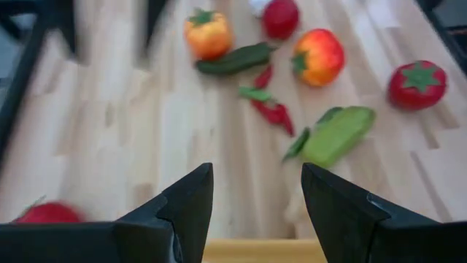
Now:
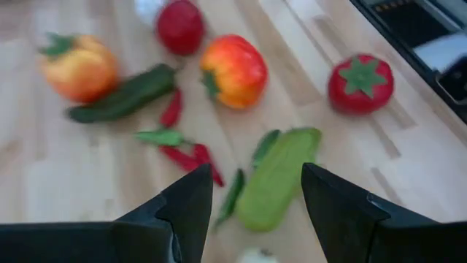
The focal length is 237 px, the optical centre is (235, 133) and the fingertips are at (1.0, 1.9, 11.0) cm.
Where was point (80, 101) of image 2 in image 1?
[203, 57]
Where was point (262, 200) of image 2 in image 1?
[322, 147]
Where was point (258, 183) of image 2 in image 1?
[319, 138]
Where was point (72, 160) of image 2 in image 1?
[191, 96]
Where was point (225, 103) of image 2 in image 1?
[308, 78]
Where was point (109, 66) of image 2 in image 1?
[228, 37]
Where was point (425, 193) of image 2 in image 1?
[453, 180]
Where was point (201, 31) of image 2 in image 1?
[296, 23]
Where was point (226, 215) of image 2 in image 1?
[294, 153]
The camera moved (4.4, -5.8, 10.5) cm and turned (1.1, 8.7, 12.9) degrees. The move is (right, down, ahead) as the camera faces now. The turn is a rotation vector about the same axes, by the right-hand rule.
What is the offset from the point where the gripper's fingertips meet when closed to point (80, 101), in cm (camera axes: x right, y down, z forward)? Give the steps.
Same point in image 1: (203, 57)
Lens distortion: small
Without the rotation = (203, 57) rotated by (-1.1, -8.7, -12.9) degrees = (149, 73)
Parallax in x = 149 − 80 = 69 px
Pixels from centre = 149 − 235 = -86 px
Depth = (focal length × move right − pixels from centre × move ahead) / parallax = (237 × 4.4 − (-86) × 10.5) / 69 = (1042.8 − (-903)) / 69 = 1945.8 / 69 = 28.2 cm
Right of the camera ≈ -18.7 cm
Down from the camera ≈ -3.9 cm
Offset = (right, down, depth) − fingertips = (-18.7, -3.9, 28.2) − (1.0, 1.9, 11.0) = (-19.7, -5.8, 17.2) cm
Would the fingertips close on that exact spot? no
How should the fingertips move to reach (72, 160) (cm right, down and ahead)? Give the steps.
Same point in image 1: (191, 96)
Lens distortion: small
Without the rotation = (191, 96) rotated by (-1.1, -8.7, -12.9) degrees = (146, 114)
Parallax in x = 146 − 72 = 74 px
Pixels from centre = 146 − 235 = -89 px
Depth = (focal length × move right − pixels from centre × move ahead) / parallax = (237 × 4.4 − (-89) × 10.5) / 74 = (1042.8 − (-934.5)) / 74 = 1977.3 / 74 = 26.7 cm
Right of the camera ≈ -18.6 cm
Down from the camera ≈ 3.0 cm
Offset = (right, down, depth) − fingertips = (-18.6, 3.0, 26.7) − (1.0, 1.9, 11.0) = (-19.6, 1.1, 15.7) cm
Would the fingertips close on that exact spot? no
